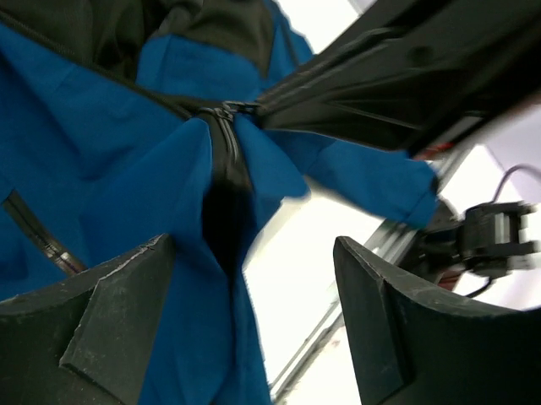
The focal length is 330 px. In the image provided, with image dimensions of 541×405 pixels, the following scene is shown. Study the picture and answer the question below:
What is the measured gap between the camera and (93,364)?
83mm

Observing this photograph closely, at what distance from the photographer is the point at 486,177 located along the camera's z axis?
0.627 meters

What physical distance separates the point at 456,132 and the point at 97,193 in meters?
0.275

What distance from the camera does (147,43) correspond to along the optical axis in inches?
11.54

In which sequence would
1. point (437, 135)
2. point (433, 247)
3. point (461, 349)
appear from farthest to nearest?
point (433, 247) > point (437, 135) > point (461, 349)

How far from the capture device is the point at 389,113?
0.148 m

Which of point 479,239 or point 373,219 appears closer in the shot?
point 479,239

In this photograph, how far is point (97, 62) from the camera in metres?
0.287

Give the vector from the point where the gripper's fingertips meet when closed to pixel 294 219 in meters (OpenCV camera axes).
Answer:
(0.044, 0.001, 0.272)

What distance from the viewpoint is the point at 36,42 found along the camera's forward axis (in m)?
0.252

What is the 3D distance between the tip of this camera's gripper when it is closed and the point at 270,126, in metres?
0.059

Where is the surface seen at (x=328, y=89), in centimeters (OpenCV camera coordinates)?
(2.8, -5.1, 14.5)

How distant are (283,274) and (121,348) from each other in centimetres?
30.8

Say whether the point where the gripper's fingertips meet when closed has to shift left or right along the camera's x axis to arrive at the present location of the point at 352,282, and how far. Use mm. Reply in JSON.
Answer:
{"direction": "right", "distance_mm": 37}

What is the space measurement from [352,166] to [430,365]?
1.360 ft

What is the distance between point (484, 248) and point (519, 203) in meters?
0.066

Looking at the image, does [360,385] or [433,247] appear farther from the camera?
[433,247]

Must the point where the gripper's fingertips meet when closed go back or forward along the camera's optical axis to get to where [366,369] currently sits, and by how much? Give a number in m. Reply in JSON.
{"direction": "back", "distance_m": 0.047}

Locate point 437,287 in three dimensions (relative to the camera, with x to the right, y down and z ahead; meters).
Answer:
(0.046, 0.022, 0.088)

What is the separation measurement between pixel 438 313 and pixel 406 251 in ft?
1.503

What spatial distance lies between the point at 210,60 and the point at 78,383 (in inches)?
11.25

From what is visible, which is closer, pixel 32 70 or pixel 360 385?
pixel 360 385

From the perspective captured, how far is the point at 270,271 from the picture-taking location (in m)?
0.390

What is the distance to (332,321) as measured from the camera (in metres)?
0.410

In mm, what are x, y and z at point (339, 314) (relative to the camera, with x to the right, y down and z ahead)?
(94, 136, 415)

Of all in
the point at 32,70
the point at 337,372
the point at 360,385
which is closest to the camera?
the point at 360,385

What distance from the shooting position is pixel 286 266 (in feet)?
1.314
